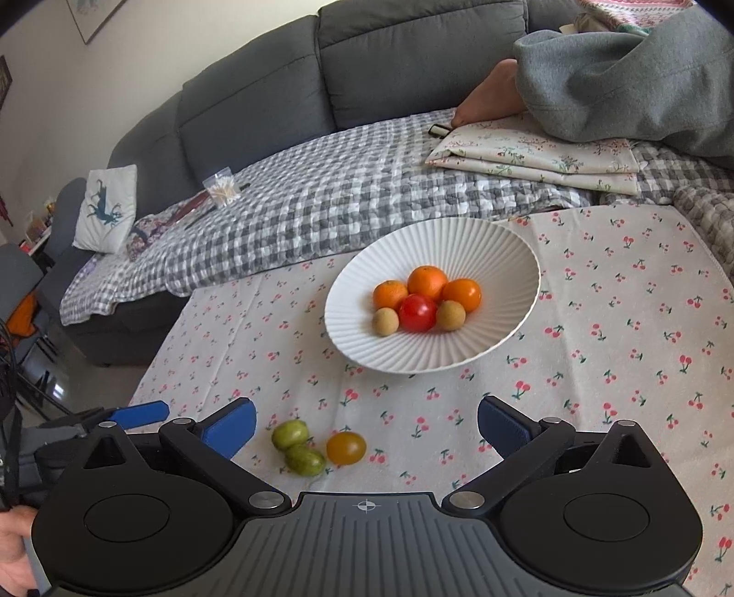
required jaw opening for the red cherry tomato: 3.4 centimetres
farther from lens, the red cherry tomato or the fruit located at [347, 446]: the red cherry tomato
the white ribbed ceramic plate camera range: 34.7 centimetres
